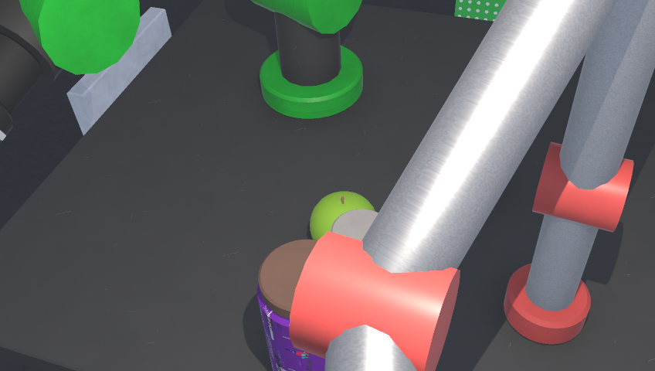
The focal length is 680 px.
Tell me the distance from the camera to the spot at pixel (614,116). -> Approximately 18.5 inches.
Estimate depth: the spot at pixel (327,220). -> The camera is 27.4 inches from the spot at pixel (327,220).
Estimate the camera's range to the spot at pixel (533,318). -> The camera is 24.9 inches from the spot at pixel (533,318).
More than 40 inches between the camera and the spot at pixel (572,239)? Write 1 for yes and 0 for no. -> 0
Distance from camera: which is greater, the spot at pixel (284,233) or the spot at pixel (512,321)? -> The spot at pixel (284,233) is the farther one.
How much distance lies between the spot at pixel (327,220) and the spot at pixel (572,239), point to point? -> About 9.6 inches.
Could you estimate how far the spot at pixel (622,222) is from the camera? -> I'd say 29.6 inches.
